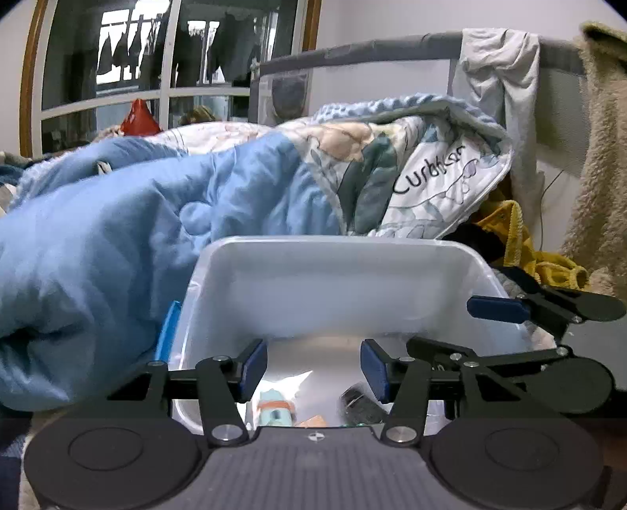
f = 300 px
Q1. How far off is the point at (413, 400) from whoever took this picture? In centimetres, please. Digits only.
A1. 7.1

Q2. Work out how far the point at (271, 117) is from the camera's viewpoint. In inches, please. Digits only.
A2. 46.6

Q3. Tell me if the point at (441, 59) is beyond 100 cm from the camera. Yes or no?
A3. No.

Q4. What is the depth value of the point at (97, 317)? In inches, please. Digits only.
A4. 7.2

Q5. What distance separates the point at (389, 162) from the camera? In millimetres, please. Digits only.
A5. 384

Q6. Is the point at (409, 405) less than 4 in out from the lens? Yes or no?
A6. Yes.

